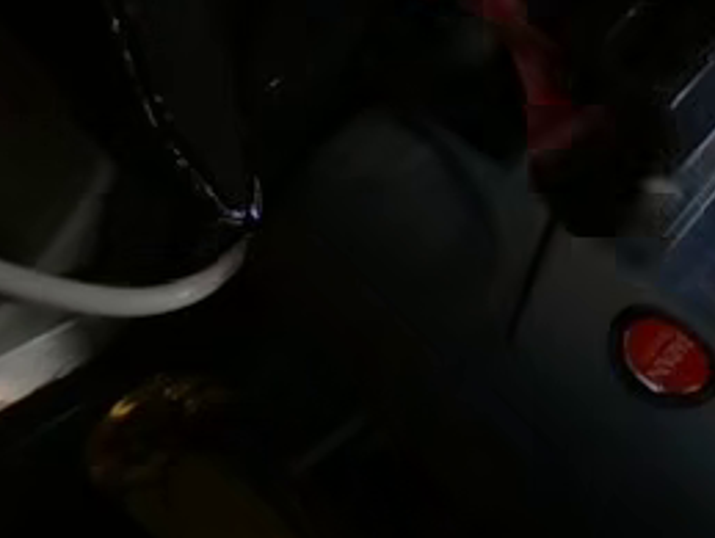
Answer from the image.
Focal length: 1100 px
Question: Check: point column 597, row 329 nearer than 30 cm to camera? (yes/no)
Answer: No.

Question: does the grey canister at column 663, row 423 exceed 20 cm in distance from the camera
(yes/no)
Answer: Yes.

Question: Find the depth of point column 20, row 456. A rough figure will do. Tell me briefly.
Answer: Estimated at 47 cm.

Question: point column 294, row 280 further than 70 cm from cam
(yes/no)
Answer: No.

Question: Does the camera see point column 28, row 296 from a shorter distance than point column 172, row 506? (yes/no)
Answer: Yes.

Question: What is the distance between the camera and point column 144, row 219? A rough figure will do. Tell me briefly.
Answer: Around 44 cm.

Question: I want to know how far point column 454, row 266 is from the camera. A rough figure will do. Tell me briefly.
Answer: About 44 cm from the camera.

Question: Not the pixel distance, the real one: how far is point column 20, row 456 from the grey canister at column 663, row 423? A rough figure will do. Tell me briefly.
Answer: Best guess: 26 cm.

